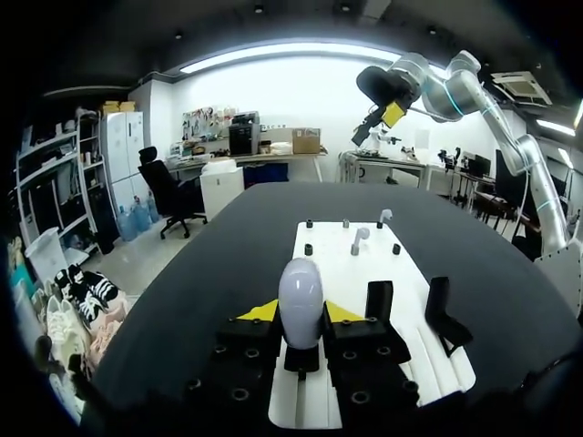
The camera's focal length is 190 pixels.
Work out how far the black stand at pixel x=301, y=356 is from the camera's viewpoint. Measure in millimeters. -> 100 millimeters.
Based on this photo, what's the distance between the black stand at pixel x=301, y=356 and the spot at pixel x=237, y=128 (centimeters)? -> 280.6 centimeters.
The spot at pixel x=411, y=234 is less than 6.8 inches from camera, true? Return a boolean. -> False
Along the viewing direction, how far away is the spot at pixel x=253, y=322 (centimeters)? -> 8.9 centimeters.
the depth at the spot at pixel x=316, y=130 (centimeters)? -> 219.9 centimeters.
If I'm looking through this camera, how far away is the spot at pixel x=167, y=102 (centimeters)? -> 233.5 centimeters.
